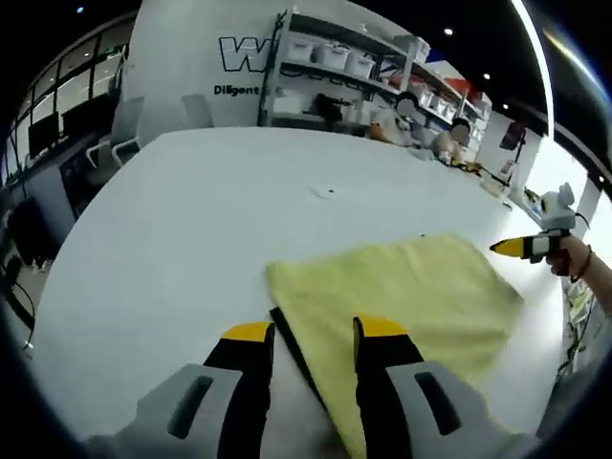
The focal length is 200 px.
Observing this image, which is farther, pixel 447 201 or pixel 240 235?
pixel 447 201

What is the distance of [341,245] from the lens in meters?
0.250

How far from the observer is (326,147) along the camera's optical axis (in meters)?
0.629

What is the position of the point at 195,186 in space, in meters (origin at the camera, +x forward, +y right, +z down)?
(0.302, -0.198, -0.073)

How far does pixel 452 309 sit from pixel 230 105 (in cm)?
254.2

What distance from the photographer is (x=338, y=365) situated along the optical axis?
12.9 cm

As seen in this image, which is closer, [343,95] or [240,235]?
[240,235]

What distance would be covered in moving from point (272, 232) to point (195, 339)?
0.503ft

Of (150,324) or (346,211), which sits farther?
(346,211)

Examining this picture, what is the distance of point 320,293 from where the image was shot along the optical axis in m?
0.183

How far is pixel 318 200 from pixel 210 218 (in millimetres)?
171

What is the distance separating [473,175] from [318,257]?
66.40 inches

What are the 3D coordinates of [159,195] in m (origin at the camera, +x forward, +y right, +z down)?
(0.265, -0.252, -0.056)

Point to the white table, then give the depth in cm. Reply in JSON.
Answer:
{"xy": [172, 220], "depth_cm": 22.7}

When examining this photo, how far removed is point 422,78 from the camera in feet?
7.128

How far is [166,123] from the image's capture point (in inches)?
62.26

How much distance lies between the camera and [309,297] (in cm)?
17.7

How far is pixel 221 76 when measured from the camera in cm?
162.1

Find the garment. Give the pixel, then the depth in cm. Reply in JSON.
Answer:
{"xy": [407, 296], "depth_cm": 19.2}
